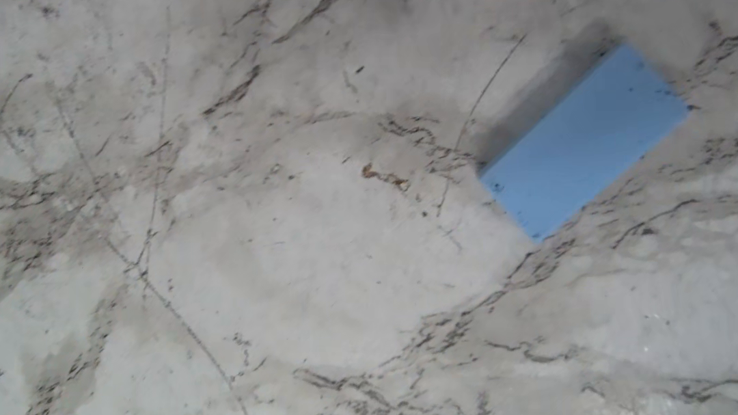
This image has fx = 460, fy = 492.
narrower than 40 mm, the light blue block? Yes.
